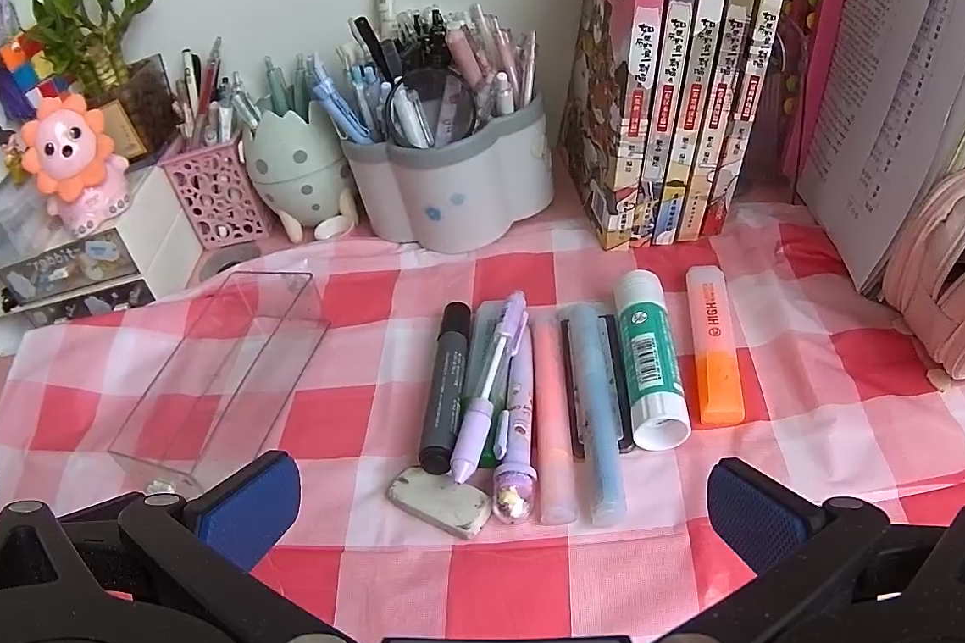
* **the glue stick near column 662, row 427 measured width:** 27 millimeters
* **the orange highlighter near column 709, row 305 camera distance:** 366 millimeters
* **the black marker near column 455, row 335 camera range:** 375 millimeters
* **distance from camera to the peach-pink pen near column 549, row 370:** 350 millimeters
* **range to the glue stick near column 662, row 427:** 303 millimeters
